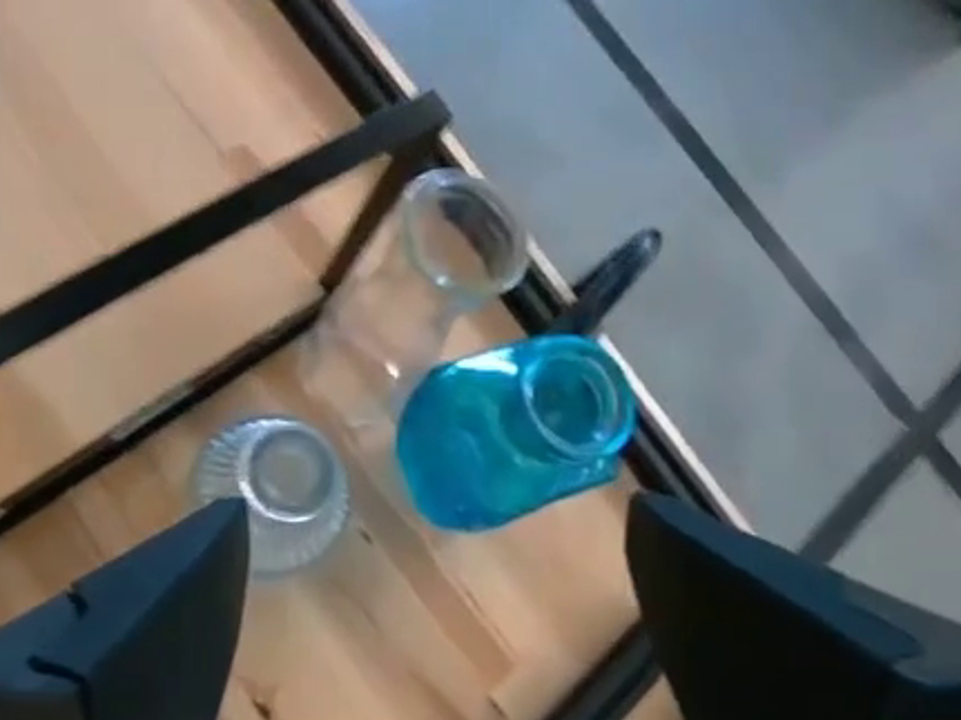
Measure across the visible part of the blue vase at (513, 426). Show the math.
Actual size ~ 6.3 cm
Opposite edges: (484, 354), (545, 504)
Size in the image = sqrt((545 - 484)**2 + (504 - 354)**2) = 162 px
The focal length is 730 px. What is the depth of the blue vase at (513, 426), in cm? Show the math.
Depth = focal length * actual size / size in the image = 730 * 6.3 / 162 = 28.4 cm
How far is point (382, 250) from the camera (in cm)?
27.3
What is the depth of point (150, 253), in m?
0.166
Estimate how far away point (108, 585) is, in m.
0.075
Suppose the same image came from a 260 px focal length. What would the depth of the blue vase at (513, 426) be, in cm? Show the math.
Depth = focal length * actual size / size in the image = 260 * 6.3 / 162 = 10.1 cm
